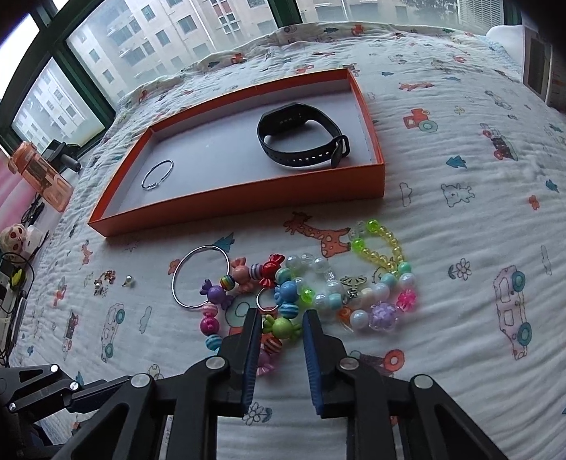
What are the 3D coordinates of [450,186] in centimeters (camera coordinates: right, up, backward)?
(12.0, 3.4, -14.8)

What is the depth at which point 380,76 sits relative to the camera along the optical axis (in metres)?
0.27

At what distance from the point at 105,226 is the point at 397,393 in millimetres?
285

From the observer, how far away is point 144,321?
157 millimetres

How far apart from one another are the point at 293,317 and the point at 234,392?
0.203ft

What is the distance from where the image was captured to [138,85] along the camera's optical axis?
54.5cm

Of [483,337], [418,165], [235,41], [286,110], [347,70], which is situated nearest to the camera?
[483,337]

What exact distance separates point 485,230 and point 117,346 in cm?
28.3

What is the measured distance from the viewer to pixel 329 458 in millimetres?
78

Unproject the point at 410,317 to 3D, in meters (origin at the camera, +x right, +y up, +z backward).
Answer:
(0.066, -0.044, -0.110)

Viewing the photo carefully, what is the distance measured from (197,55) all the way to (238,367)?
683 mm

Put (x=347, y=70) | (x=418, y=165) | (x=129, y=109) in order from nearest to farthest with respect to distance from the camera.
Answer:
(x=418, y=165), (x=347, y=70), (x=129, y=109)

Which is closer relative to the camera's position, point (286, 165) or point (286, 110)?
point (286, 165)

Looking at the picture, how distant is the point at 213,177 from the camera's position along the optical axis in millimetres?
227

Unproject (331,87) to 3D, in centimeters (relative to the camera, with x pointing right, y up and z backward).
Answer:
(5.8, 17.4, -26.2)

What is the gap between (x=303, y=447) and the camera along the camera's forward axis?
85 millimetres

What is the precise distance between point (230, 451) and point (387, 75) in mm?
413

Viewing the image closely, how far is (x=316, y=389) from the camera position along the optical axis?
0.07 meters

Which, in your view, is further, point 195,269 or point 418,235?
point 195,269

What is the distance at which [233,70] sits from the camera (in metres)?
0.44

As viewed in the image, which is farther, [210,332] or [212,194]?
[212,194]

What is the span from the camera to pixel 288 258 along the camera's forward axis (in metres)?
0.15

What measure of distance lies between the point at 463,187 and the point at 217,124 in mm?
285
